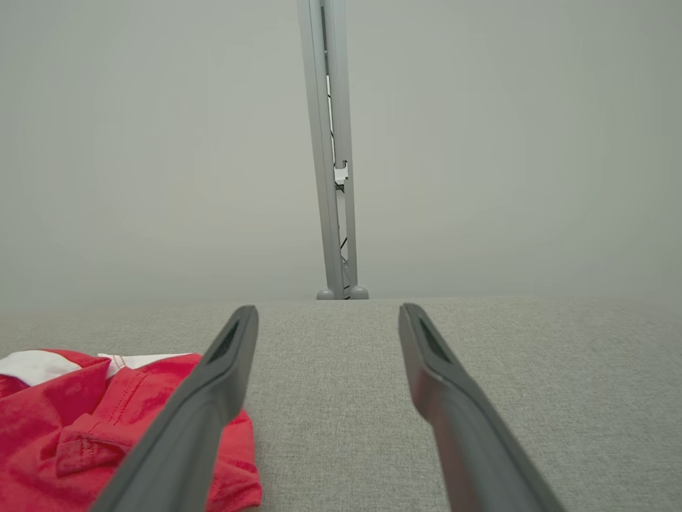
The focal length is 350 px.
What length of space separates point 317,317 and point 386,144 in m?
0.38

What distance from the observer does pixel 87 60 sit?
61.9 cm

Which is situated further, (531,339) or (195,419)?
(531,339)

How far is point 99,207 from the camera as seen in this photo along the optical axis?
0.72 m

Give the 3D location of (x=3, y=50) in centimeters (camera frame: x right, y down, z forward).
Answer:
(-62.4, -38.2, 61.7)

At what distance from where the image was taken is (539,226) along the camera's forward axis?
26.86 inches

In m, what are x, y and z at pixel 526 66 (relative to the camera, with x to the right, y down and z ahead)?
(0.296, -0.302, 0.591)

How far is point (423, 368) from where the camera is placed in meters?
0.08

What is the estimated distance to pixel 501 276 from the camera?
2.382ft

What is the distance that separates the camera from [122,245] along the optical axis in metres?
0.75

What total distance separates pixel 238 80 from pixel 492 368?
60.1 centimetres

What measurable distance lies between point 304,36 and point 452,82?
256mm

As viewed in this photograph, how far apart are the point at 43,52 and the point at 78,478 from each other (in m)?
0.78

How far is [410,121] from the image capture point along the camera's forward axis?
636 mm

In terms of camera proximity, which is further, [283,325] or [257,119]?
[257,119]

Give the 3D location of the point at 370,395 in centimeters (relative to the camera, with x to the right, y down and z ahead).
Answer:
(2.3, 11.3, 28.0)

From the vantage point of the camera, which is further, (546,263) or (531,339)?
(546,263)

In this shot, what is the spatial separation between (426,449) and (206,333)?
0.881 feet

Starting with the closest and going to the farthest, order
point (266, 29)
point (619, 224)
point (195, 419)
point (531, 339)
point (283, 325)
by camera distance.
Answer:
point (195, 419)
point (531, 339)
point (283, 325)
point (266, 29)
point (619, 224)

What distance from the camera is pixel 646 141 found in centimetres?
61.1

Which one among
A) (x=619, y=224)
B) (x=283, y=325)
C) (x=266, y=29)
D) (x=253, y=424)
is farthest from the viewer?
(x=619, y=224)

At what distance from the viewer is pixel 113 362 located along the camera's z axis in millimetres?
255

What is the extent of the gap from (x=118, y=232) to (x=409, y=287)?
64.0 centimetres
